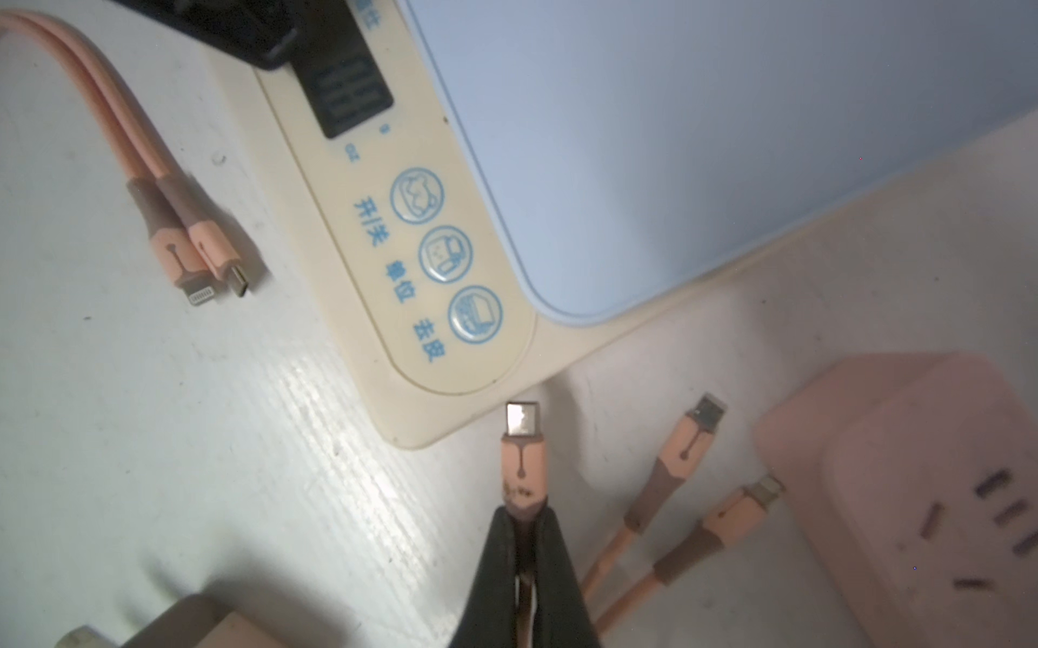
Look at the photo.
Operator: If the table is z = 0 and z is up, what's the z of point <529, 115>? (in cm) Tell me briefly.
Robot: Relative to the table, the height of point <529, 115> is 2.8 centimetres.
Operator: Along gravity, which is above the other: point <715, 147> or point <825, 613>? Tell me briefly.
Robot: The one that's higher is point <715, 147>.
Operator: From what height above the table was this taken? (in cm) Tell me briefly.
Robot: The lens's height over the table is 10.2 centimetres.
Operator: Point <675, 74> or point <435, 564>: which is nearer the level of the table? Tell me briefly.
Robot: Of point <675, 74> and point <435, 564>, point <435, 564> is lower.
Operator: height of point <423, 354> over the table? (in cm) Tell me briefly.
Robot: Measured up from the table, point <423, 354> is at 1.6 centimetres.
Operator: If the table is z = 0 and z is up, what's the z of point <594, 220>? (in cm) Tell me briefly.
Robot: Measured up from the table, point <594, 220> is at 2.8 centimetres.
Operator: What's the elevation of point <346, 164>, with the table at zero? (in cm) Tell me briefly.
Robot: Point <346, 164> is 1.5 centimetres above the table.
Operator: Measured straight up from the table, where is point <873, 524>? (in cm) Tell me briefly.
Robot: Relative to the table, the height of point <873, 524> is 2.5 centimetres.
